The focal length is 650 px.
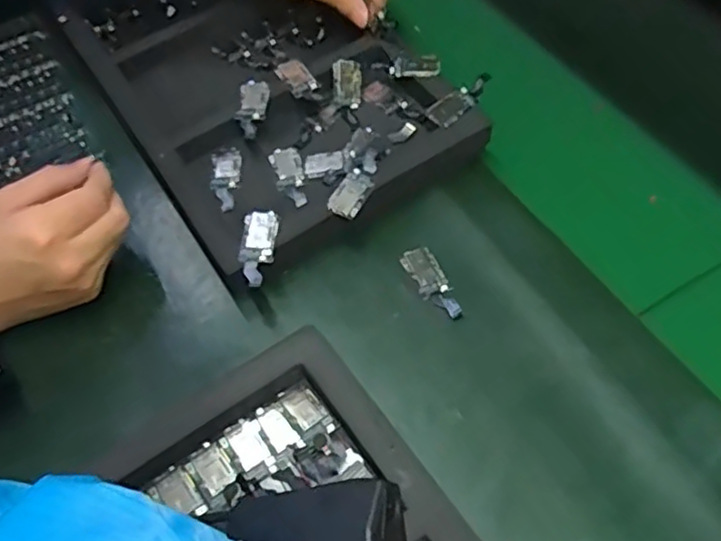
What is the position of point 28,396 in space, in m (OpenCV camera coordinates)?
(-0.216, 0.082, 0.420)

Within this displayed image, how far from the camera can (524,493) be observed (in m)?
0.378

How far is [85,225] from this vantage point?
0.400 m

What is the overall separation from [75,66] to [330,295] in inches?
13.51

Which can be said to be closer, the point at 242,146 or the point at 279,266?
the point at 279,266

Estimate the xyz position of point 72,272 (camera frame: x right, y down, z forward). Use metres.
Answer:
(-0.176, 0.001, 0.395)

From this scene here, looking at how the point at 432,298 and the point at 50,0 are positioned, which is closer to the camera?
the point at 432,298

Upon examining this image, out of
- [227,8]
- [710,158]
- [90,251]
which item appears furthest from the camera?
[710,158]

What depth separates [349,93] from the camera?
1.725 ft

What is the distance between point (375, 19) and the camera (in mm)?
527

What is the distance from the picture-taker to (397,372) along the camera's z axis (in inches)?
16.16

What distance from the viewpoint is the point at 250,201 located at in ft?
1.588

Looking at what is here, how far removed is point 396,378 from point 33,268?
8.97 inches

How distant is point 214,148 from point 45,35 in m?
0.253

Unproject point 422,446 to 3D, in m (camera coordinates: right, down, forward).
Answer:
(0.037, 0.105, 0.390)

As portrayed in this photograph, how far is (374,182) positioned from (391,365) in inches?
5.12

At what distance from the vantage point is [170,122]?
510mm

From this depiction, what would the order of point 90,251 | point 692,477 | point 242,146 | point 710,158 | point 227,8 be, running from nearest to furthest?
point 692,477, point 90,251, point 242,146, point 227,8, point 710,158

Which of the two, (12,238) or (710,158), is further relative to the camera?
(710,158)

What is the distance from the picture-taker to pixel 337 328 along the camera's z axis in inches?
16.27

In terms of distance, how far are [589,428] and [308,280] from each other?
0.194 metres

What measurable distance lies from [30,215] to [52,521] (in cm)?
20.3

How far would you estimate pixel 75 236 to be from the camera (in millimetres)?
393
